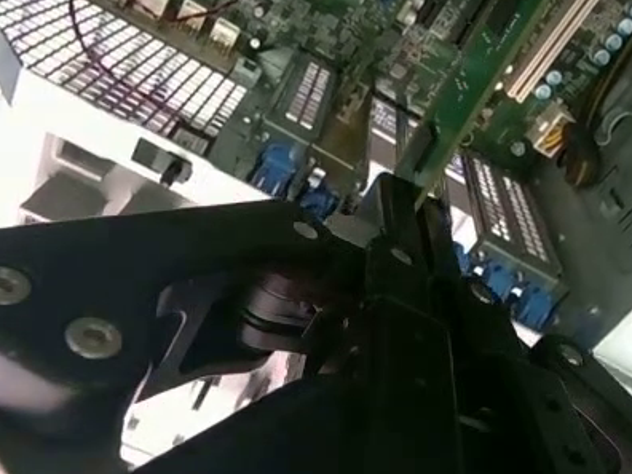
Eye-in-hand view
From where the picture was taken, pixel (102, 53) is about 27 cm away.
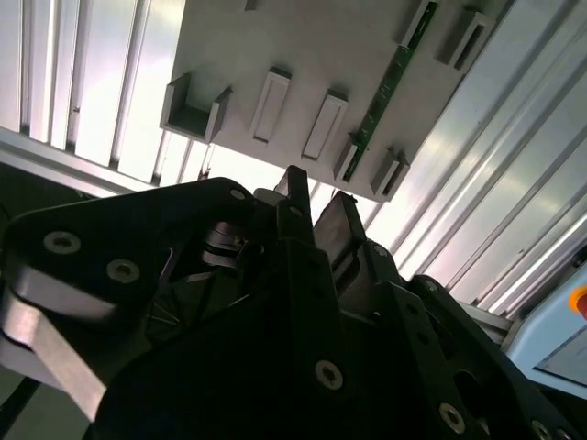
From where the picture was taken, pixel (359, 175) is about 32 cm away.
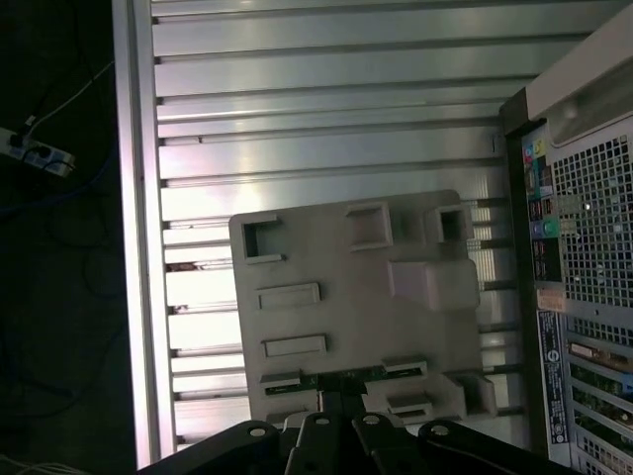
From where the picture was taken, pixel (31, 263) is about 116 cm away.
